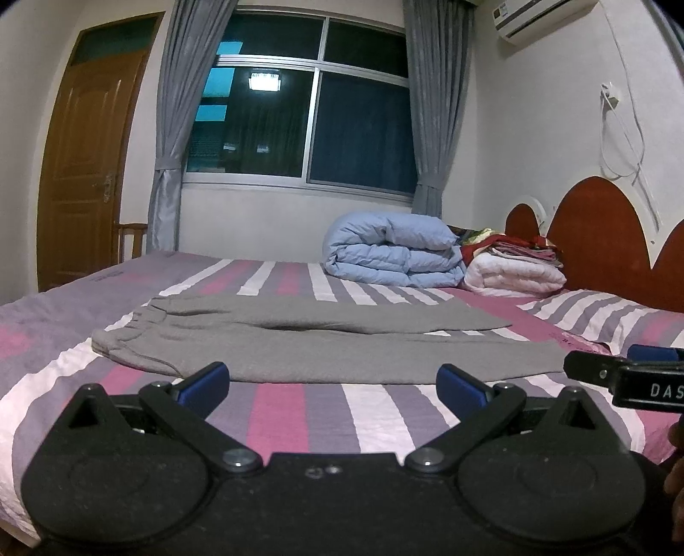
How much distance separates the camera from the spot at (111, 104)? Roughly 1.47 metres
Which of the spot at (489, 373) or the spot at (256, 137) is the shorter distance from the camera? The spot at (489, 373)
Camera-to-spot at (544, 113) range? Roughly 1.26 metres
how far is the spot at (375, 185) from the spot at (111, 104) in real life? Roughly 1.92 metres
